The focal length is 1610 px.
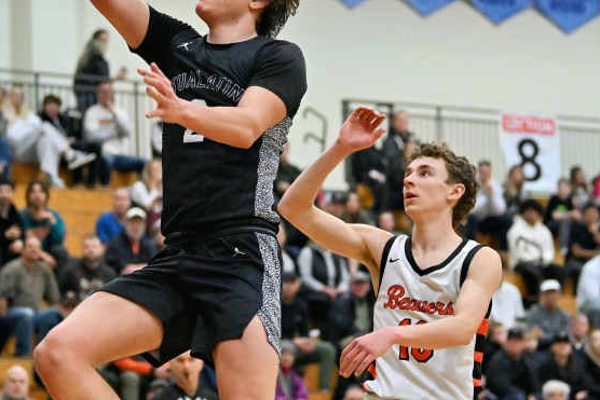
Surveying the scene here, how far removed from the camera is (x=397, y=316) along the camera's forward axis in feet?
21.6

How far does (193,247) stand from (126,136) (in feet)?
47.5

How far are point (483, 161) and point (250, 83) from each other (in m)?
17.3

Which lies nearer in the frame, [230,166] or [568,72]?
[230,166]

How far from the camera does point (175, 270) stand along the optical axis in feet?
17.8

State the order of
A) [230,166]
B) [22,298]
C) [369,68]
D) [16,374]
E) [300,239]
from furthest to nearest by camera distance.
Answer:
[369,68] > [300,239] > [22,298] > [16,374] > [230,166]

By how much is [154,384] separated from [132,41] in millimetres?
7610

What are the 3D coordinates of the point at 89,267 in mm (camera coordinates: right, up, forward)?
(-2070, -667, 15734)

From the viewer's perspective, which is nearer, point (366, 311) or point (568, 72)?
point (366, 311)

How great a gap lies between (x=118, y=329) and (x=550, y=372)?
1167 centimetres

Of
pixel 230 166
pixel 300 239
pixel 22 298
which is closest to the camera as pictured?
pixel 230 166

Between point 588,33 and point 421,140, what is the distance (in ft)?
13.3

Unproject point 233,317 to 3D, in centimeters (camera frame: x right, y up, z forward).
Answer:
(-22, -39, 535)

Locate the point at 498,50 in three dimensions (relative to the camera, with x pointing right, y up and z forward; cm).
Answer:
(308, 233, 2508)

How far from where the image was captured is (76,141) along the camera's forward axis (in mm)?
19554

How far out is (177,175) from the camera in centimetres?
552

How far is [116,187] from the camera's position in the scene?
19.7 meters

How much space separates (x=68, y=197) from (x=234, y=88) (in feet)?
44.4

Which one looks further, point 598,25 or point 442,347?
point 598,25

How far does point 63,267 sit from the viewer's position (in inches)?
622

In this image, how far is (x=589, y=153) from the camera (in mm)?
25149

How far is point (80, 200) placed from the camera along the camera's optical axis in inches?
743

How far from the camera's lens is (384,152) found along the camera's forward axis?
20.4 meters
